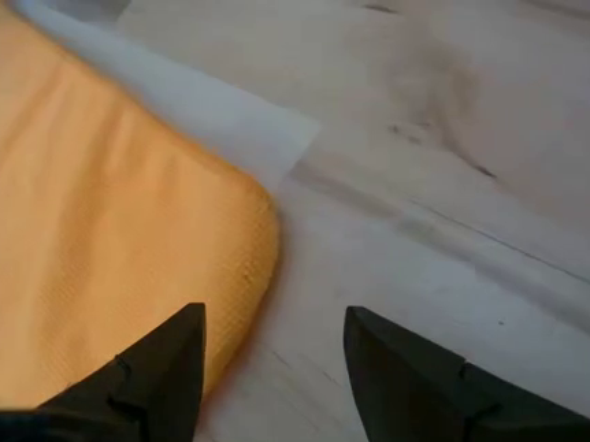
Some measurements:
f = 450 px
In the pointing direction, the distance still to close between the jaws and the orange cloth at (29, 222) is 4 inches.
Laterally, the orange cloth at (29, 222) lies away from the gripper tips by 4 inches to the left.
